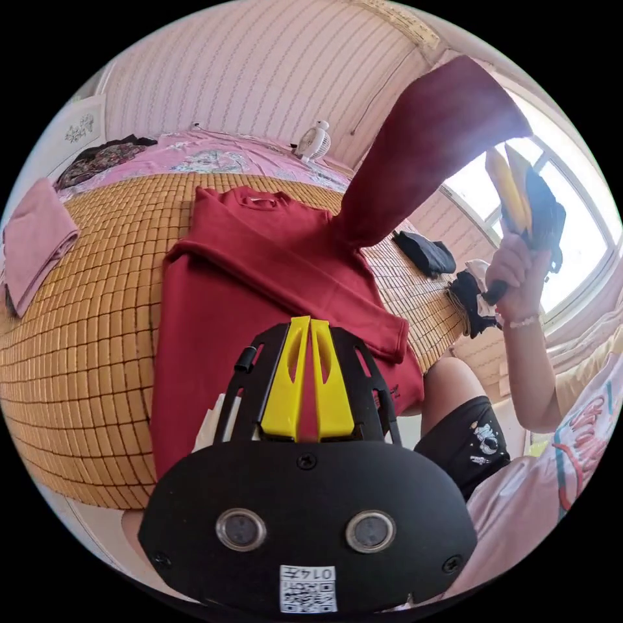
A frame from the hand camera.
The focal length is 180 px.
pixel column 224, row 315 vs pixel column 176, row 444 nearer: pixel column 176, row 444
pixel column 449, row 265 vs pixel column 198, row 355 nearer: pixel column 198, row 355
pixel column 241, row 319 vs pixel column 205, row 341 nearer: pixel column 205, row 341
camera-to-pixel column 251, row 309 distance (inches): 10.6
